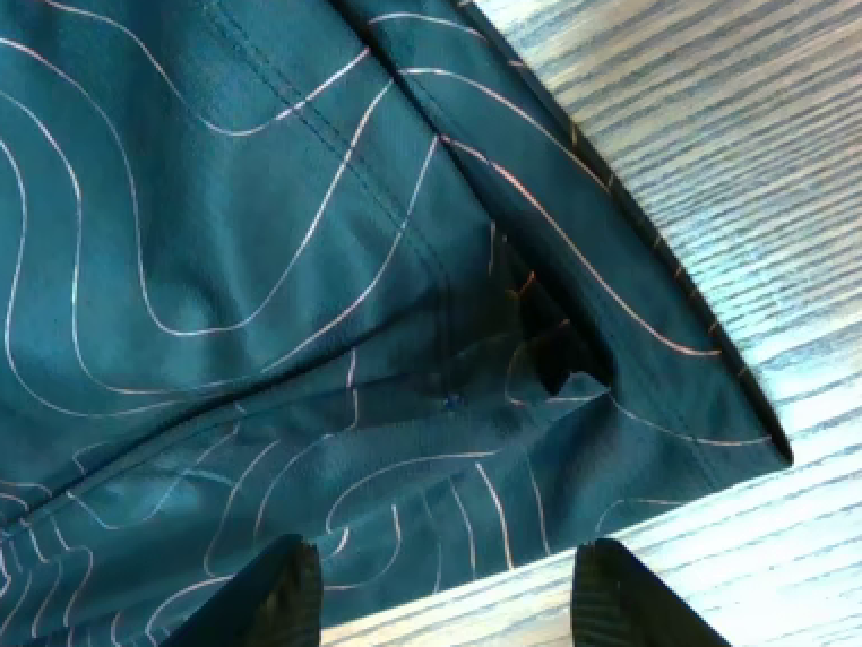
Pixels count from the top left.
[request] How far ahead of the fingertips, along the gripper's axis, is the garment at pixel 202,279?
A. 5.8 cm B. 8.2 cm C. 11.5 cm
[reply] B.
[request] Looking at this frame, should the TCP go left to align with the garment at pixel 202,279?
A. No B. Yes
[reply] B.
